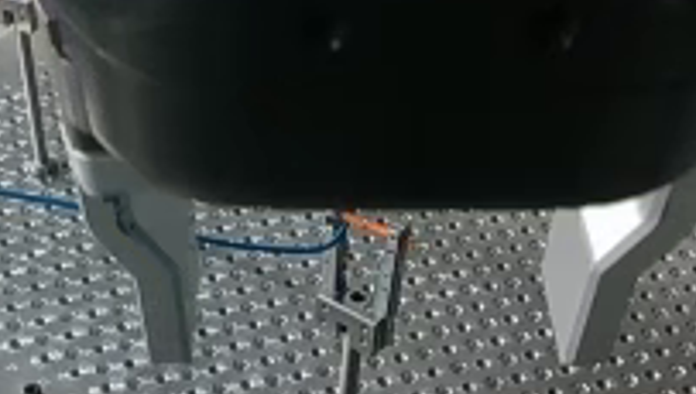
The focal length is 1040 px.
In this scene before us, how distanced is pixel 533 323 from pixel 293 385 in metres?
0.144

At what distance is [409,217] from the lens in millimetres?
654

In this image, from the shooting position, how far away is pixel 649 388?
21.87 inches

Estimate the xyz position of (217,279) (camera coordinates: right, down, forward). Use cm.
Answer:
(-7.5, 4.7, 59.7)

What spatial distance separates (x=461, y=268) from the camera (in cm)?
62.1

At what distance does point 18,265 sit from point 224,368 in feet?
0.473

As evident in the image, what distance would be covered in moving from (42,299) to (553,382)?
0.930ft

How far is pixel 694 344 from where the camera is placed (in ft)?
1.919

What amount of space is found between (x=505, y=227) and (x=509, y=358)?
0.113 meters

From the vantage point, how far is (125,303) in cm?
57.6

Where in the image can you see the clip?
(375, 289)

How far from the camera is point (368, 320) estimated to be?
1.334ft

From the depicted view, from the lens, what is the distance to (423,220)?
65.1 centimetres

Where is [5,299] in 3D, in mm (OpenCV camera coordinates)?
(-191, 57, 570)

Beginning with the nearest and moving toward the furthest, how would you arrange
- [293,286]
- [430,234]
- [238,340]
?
[238,340] → [293,286] → [430,234]

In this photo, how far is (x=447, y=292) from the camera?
1.980 feet

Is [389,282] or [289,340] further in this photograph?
[289,340]
